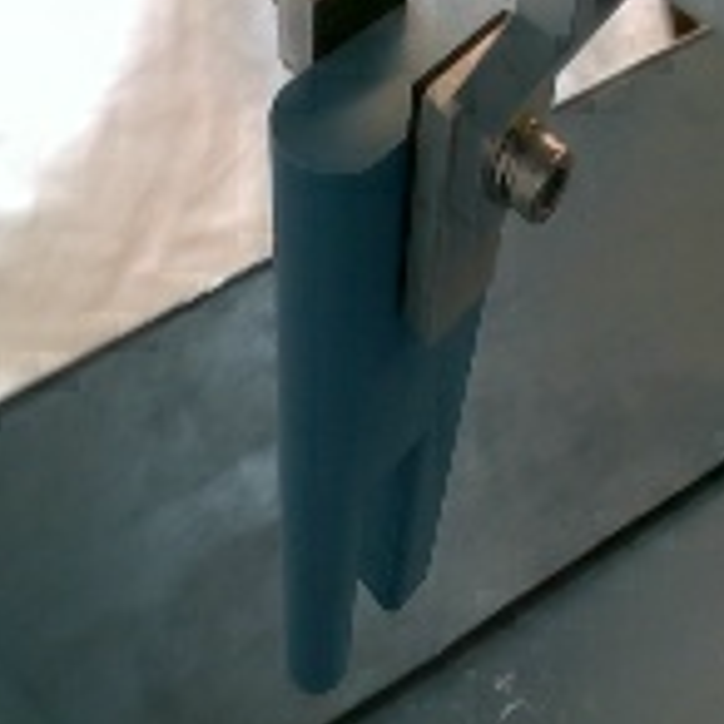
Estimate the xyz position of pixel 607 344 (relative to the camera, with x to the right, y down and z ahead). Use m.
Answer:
(0.145, -0.007, 0.463)

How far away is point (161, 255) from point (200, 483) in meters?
0.166

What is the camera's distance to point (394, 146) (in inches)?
4.80

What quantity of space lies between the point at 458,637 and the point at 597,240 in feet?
0.679

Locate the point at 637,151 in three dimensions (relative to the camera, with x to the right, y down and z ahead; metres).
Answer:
(0.178, -0.102, 0.510)

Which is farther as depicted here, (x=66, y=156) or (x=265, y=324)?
(x=66, y=156)

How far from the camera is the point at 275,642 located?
15.83 inches

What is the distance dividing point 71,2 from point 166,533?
271mm

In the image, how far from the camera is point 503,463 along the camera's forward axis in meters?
0.436

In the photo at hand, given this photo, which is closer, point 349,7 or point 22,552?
point 349,7

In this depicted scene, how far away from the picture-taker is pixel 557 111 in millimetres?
522

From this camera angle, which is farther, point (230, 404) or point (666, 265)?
point (666, 265)

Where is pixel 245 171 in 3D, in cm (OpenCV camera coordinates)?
(-8.3, -10.2, 55.6)

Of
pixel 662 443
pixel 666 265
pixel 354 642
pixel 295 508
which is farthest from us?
pixel 666 265

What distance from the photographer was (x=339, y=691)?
395mm

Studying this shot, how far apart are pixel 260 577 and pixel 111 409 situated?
0.378ft

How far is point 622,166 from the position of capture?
506mm

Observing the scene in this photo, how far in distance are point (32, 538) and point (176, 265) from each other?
0.188m

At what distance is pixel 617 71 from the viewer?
1.790 ft

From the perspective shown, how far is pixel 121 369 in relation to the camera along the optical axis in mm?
450

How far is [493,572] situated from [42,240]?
335mm

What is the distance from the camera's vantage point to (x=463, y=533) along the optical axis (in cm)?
42.3

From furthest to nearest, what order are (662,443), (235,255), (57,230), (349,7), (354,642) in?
(235,255)
(57,230)
(662,443)
(354,642)
(349,7)
